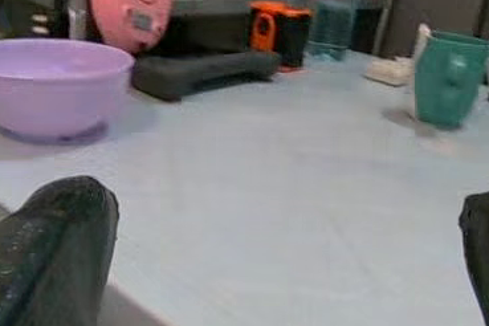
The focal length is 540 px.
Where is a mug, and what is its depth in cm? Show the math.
Pixel: (449, 76)
Endpoints: (414, 72), (478, 88)
Span in pixels = √((478 - 414)² + (88 - 72)²) = 66 px
True span ≈ 7.0 cm
Depth = focal length × true span / span in pixels = 540 × 7.0 / 66 = 57.3 cm
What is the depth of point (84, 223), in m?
0.081
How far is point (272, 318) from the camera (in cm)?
27.5
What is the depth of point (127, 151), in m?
0.455
